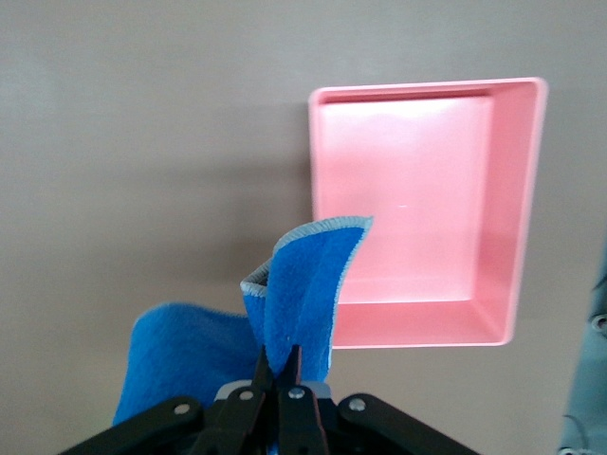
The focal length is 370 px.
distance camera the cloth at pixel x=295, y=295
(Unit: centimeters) 15.2 centimeters
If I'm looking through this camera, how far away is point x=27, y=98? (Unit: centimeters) 49.6 centimeters
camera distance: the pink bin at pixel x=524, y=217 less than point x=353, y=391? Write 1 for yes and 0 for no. 1
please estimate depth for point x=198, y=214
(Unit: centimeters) 53.8 centimeters
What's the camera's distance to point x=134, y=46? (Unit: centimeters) 47.1 centimeters
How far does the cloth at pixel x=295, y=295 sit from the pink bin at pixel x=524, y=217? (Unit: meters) 0.380 meters
